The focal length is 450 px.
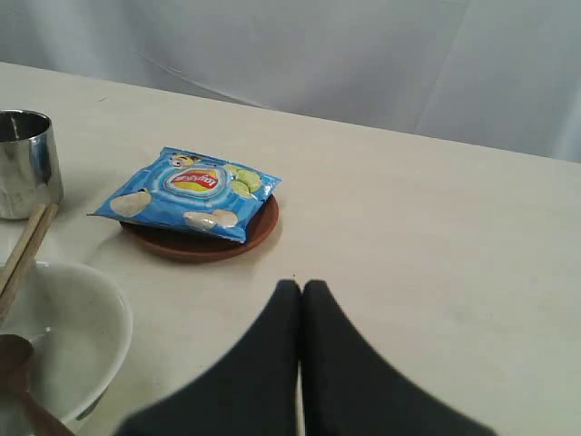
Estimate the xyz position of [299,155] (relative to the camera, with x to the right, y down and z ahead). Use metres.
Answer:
(0.013, -0.058, 0.581)

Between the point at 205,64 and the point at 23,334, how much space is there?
73.3cm

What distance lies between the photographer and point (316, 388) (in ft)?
0.244

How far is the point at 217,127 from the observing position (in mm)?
620

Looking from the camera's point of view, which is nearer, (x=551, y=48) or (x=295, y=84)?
(x=551, y=48)

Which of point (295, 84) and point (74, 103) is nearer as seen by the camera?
point (74, 103)

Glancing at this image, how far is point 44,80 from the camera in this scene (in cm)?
68.1

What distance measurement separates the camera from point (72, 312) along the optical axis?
30.5 centimetres

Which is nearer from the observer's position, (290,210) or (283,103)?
(290,210)

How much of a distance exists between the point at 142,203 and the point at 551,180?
52.9cm

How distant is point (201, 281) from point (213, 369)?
0.311 m

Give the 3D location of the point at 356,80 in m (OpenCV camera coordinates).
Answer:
(0.131, -0.236, 0.881)

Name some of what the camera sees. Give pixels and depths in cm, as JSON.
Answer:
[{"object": "cup", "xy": [25, 163], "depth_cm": 38.5}, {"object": "plate", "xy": [202, 244], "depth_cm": 39.2}, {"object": "pale curtain", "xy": [363, 55], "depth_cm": 85.3}]

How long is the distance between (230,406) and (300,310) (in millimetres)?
39

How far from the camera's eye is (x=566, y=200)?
0.567m

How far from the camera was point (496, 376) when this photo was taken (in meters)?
0.330

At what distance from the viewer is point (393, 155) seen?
24.18 inches

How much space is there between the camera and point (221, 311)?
1.152 ft
